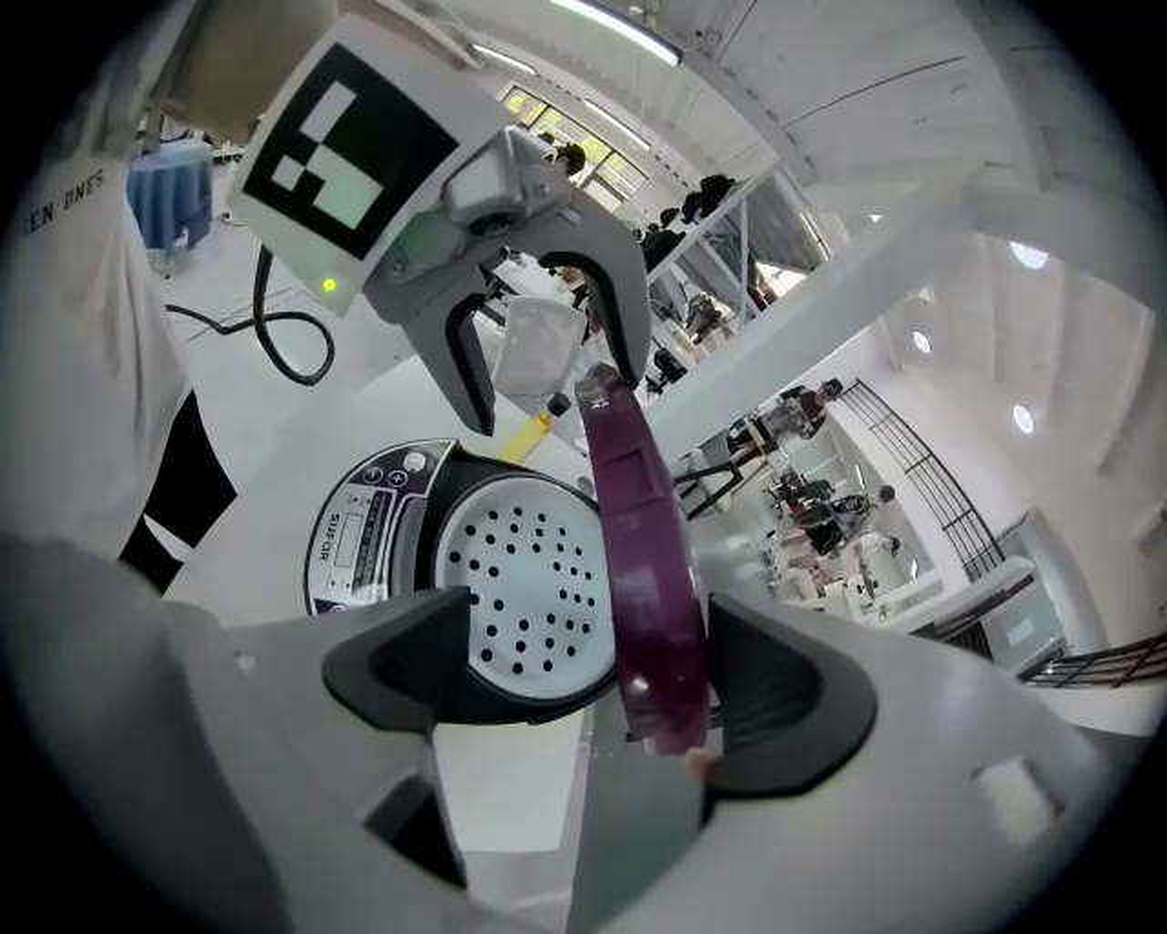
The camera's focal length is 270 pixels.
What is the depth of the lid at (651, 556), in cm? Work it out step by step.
Real size ≈ 3.1 cm
Edges: (608, 563), (689, 551)
Size in the image = √((689 − 608)² + (563 − 551)²) = 82 px
Distance from the camera = focal length × real size / size in the image = 270 × 3.1 / 82 = 10.2 cm
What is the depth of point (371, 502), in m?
0.17
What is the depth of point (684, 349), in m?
1.48
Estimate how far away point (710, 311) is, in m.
2.55
